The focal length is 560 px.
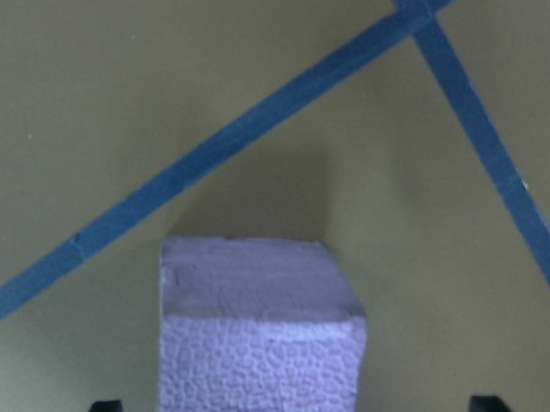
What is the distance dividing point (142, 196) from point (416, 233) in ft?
0.335

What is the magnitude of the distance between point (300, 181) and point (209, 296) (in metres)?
0.065

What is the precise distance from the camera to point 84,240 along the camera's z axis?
0.651 ft

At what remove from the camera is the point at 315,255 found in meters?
0.194

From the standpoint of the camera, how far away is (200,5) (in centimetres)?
18.3

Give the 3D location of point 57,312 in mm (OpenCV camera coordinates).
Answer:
(-80, 39, 204)

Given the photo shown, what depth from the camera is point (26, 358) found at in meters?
0.208

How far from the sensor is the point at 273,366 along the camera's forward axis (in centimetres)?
15.0

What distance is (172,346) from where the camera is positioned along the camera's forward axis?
144 millimetres

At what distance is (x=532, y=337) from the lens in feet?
0.762

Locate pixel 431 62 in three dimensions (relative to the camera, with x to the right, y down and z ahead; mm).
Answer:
(54, -50, 197)

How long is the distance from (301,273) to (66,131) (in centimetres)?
9.2

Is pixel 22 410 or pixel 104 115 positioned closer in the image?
pixel 104 115

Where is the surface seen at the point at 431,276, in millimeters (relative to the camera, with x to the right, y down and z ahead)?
(60, 27, 219)

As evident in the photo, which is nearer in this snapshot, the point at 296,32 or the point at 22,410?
the point at 296,32

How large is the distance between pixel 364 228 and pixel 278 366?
0.252 feet

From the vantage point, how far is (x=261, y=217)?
0.204 meters

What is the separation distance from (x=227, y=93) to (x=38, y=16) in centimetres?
6.5

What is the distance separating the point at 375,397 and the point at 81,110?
15.9 cm

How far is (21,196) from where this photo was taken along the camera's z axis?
191 mm
